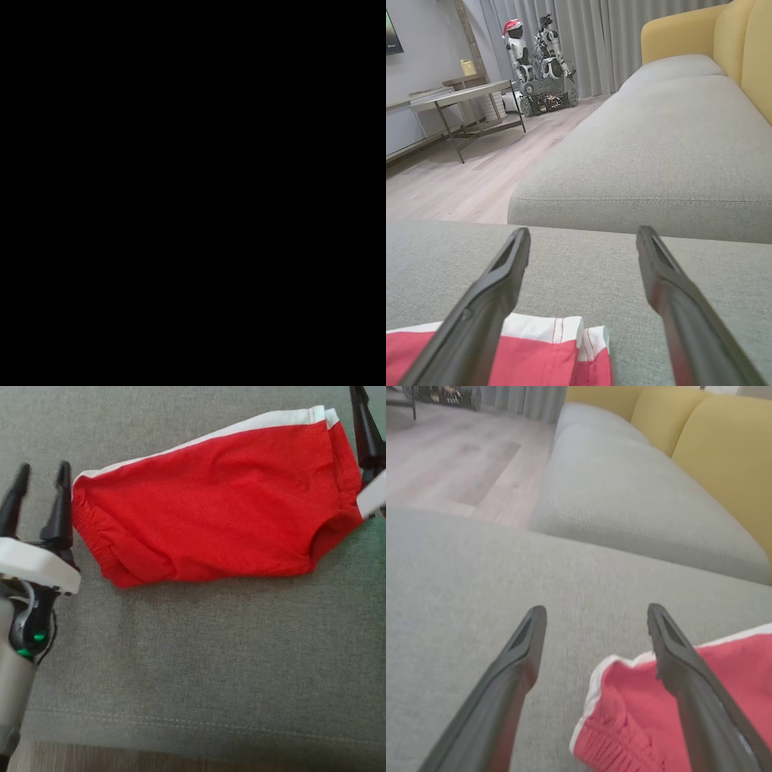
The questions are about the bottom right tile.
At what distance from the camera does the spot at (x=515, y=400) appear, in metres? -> 3.115 metres
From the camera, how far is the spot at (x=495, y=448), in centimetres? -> 187.1 centimetres
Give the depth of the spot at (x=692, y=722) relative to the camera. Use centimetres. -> 6.5 centimetres
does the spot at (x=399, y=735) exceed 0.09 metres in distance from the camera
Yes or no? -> yes
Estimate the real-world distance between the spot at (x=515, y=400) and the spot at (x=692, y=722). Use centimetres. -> 378.4 centimetres
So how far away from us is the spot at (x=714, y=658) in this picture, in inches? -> 7.2 inches
